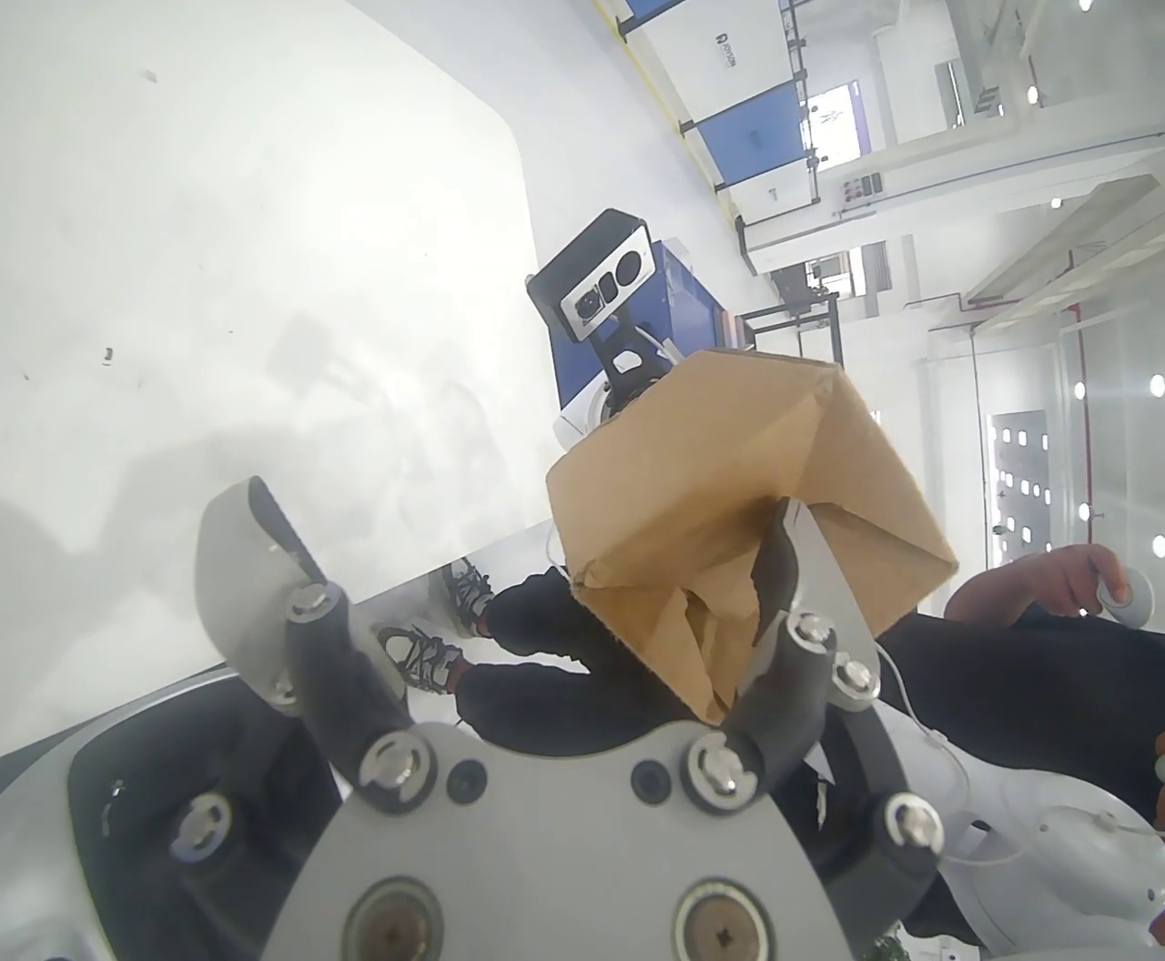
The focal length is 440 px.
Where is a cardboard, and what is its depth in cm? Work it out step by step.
Pixel: (661, 505)
Opposite edges: (598, 615), (882, 432)
Size in the image = √((882 - 598)² + (615 - 432)²) = 338 px
Actual size ≈ 9.8 cm
Depth = focal length × actual size / size in the image = 440 × 9.8 / 338 = 12.8 cm
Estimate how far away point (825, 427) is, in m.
0.127
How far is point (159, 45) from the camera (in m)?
0.268
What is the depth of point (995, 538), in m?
5.481
